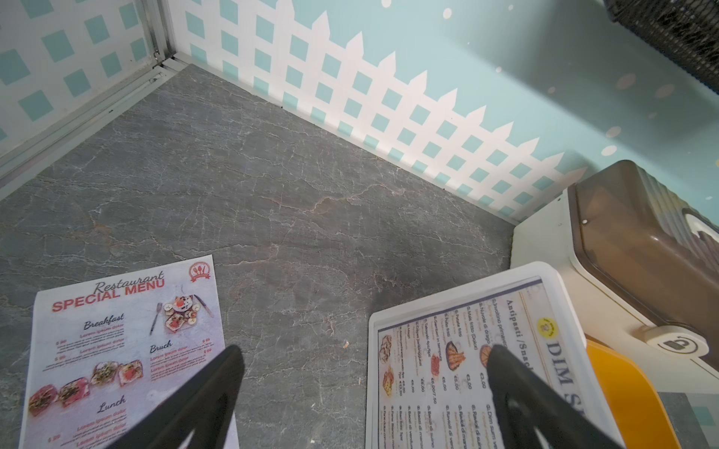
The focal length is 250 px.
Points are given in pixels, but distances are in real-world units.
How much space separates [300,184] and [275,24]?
0.253 m

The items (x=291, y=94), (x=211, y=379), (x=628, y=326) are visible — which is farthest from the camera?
(x=291, y=94)

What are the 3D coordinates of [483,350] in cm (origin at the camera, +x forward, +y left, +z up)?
(20.4, -9.8, -10.1)

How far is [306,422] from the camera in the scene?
0.258 meters

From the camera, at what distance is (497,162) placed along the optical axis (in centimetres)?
52.0

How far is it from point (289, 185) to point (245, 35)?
0.883 feet

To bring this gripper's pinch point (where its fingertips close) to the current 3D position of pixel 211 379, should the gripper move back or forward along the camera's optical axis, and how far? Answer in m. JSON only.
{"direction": "back", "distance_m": 0.018}

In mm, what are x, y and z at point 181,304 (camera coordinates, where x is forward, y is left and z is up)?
(267, 193, -86)

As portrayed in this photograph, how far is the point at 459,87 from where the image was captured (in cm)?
43.2

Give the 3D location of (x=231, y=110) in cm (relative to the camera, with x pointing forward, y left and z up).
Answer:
(42.5, 22.1, 17.0)

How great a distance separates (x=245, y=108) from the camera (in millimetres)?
437

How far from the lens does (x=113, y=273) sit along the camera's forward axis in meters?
0.259

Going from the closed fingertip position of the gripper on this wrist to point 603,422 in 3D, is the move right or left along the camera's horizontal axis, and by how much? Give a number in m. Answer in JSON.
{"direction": "right", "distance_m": 0.137}

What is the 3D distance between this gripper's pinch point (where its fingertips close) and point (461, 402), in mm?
163

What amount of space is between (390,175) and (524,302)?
34.0 cm

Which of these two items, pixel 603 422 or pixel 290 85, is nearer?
pixel 603 422

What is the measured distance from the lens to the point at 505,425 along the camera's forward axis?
0.084 metres

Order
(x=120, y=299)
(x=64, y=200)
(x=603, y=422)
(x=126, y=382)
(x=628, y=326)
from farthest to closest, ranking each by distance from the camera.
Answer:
(x=628, y=326) → (x=64, y=200) → (x=120, y=299) → (x=126, y=382) → (x=603, y=422)

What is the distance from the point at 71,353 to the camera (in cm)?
22.0

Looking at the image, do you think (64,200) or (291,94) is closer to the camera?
(64,200)

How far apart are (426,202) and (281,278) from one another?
308 mm

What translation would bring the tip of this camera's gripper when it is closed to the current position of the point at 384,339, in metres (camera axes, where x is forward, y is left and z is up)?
(0.202, -0.026, -0.085)

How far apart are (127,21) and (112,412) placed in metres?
0.515

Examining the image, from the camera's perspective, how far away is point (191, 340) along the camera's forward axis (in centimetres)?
25.6

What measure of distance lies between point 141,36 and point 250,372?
21.49 inches

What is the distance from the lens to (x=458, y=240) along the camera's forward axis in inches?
18.90

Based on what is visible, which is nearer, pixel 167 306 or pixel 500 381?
pixel 500 381
